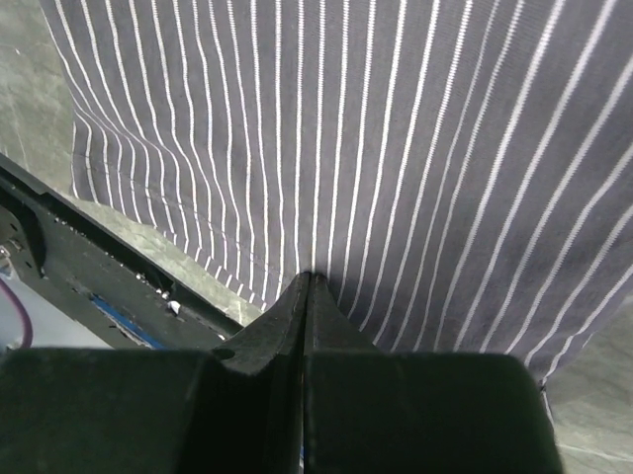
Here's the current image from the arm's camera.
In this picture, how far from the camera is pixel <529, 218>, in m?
0.097 m
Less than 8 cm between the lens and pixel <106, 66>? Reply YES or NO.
NO
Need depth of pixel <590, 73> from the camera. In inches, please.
3.0 in
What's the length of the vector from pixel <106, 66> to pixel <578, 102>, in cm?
15.2 cm
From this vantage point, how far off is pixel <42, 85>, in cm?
16.9 cm
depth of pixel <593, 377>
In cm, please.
11.5 cm
